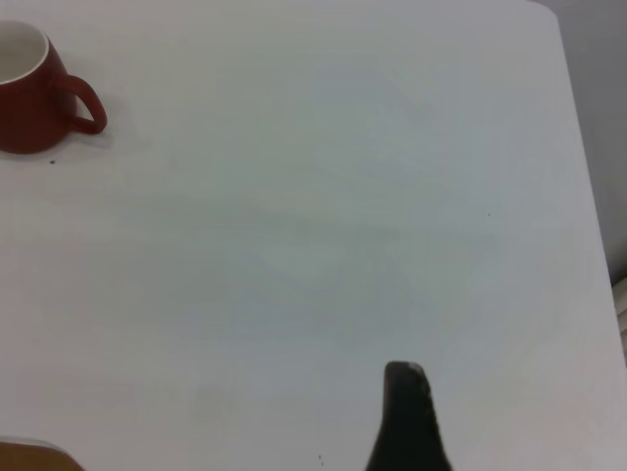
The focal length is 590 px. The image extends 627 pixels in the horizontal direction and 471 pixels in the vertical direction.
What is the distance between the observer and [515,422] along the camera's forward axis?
477 millimetres

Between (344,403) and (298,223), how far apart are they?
16.8cm

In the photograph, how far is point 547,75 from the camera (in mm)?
673

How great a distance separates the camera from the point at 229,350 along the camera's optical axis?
1.584ft

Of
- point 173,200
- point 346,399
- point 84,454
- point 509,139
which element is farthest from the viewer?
point 509,139

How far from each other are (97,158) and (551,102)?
1.559 ft

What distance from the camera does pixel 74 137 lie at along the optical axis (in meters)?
0.567

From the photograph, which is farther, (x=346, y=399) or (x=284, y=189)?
(x=284, y=189)

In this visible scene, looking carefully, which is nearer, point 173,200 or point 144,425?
point 144,425

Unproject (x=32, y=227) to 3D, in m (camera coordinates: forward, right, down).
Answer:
(0.517, -0.237, -0.012)

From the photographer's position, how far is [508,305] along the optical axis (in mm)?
528

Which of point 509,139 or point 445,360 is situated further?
point 509,139

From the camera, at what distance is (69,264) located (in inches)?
19.82

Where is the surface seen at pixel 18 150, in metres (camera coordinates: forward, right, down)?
(0.542, -0.261, -0.081)

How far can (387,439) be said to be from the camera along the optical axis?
0.315 ft

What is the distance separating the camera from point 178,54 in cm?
63.2

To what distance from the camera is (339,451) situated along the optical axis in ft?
1.484

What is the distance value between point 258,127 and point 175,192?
0.362ft

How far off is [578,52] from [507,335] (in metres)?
0.433

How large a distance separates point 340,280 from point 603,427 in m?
0.242

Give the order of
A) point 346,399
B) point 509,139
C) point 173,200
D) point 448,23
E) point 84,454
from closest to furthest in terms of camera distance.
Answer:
point 84,454 → point 346,399 → point 173,200 → point 509,139 → point 448,23

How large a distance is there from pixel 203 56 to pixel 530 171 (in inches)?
14.12

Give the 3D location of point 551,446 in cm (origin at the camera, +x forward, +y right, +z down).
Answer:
(47.1, 19.0, 16.1)
